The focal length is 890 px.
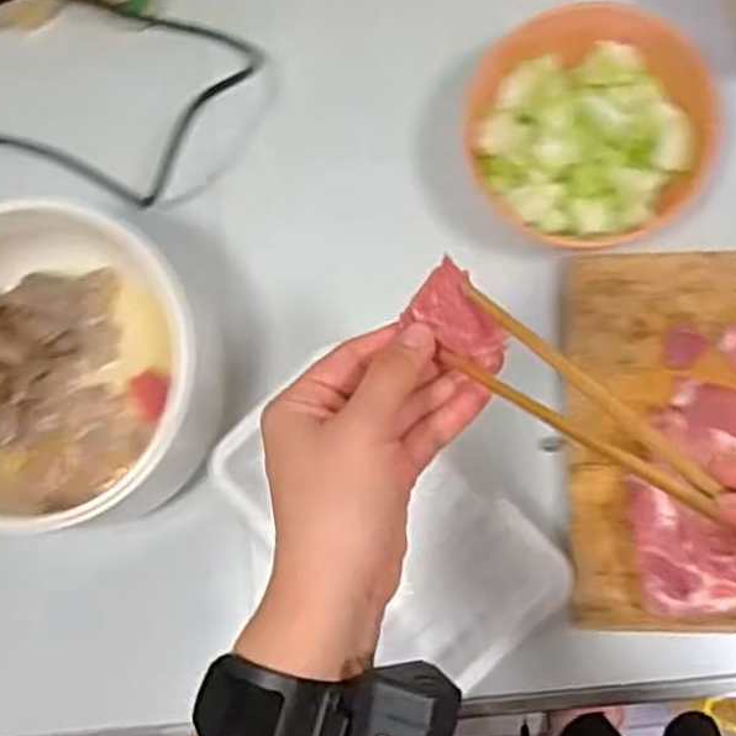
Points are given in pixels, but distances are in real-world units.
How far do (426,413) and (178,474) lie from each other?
239mm

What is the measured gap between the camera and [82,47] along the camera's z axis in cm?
67.8

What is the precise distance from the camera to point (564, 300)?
0.582 meters

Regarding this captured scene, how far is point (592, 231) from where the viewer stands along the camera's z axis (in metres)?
0.561

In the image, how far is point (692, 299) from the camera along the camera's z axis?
554 millimetres

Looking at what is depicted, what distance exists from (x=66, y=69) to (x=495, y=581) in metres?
0.474

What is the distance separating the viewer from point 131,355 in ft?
1.894

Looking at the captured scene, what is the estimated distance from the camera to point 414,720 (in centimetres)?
29.5

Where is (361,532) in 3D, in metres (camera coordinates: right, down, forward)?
(-0.002, 0.064, 0.329)

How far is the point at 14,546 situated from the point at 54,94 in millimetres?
343

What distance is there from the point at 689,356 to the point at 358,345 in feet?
0.904

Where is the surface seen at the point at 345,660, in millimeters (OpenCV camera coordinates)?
(-8, 111, 322)

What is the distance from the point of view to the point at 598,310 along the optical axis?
1.872 feet

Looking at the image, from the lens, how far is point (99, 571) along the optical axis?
75.2 centimetres

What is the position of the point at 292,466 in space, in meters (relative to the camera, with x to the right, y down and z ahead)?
(-0.028, 0.040, 0.342)

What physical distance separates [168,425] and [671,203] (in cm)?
33.1

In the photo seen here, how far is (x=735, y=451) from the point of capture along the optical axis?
1.687ft

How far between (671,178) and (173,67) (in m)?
0.360
